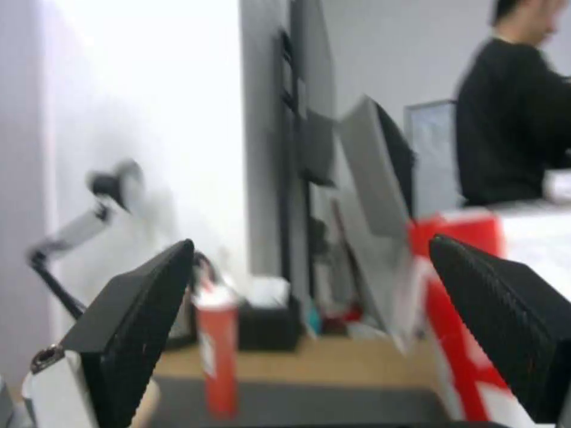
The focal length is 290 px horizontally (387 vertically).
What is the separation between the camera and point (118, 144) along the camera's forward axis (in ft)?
3.596

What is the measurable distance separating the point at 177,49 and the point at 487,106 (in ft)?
3.721

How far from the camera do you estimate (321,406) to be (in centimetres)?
59.9

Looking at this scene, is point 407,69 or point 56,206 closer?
point 56,206

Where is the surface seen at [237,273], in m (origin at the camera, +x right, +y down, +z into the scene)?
(-0.164, 0.152, 0.995)

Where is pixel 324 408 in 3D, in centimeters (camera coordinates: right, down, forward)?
(8.0, 29.7, 59.0)

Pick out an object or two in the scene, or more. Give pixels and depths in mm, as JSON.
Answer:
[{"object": "red lidded paper cup", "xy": [217, 349], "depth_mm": 571}, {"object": "takeout bag", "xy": [449, 331], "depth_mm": 408}]

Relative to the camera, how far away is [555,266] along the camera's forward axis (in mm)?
333

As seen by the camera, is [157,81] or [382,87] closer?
[157,81]

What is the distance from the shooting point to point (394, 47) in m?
3.038

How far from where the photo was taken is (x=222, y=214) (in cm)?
100.2

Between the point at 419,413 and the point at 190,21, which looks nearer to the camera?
the point at 419,413

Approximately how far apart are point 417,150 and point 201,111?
2137 mm

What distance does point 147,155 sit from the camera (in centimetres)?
106.8

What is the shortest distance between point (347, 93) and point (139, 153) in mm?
2555

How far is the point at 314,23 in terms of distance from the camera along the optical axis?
1118mm

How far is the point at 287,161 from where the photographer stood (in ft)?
3.559

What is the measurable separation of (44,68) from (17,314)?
0.724m
